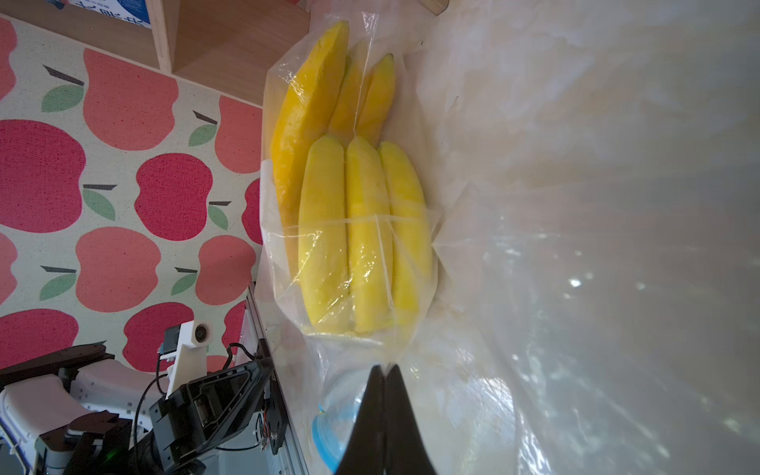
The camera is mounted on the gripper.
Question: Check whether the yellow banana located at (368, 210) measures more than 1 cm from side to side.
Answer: Yes.

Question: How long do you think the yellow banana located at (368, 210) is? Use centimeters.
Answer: 13.5

